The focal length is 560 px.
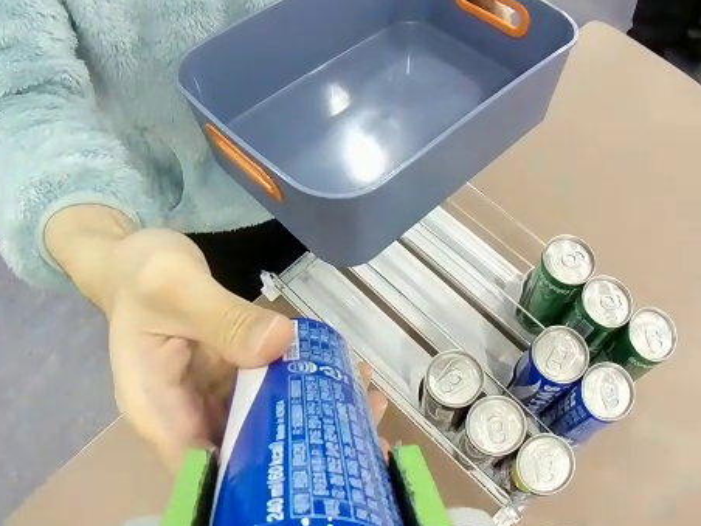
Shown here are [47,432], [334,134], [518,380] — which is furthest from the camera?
[47,432]

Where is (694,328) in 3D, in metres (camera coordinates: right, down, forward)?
(0.426, 0.072, 0.597)

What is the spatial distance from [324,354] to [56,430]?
1618mm

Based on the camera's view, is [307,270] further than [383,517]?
Yes

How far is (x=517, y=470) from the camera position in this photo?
16.63 inches

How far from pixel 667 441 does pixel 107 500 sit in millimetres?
634

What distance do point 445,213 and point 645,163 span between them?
1.031ft

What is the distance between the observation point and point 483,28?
1.539 feet

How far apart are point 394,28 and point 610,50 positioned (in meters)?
0.516

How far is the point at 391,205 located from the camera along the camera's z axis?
1.148 ft

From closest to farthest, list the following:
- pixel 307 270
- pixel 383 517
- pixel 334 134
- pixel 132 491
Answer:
pixel 383 517 → pixel 334 134 → pixel 132 491 → pixel 307 270

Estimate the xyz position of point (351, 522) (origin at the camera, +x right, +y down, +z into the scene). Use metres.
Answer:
(0.001, 0.050, 0.100)

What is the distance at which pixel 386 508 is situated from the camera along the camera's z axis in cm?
11.3

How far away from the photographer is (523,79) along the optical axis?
0.361 meters

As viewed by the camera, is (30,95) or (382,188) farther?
(30,95)

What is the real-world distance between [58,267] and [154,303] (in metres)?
0.132

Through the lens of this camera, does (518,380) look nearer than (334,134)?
No

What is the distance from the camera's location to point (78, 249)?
0.276 m

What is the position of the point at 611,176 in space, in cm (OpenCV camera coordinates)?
(35.7, -12.2, 70.2)

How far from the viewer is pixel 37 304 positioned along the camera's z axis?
65.63 inches

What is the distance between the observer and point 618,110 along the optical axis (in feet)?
2.487

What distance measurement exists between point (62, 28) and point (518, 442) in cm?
50.9

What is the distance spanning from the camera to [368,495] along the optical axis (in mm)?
112
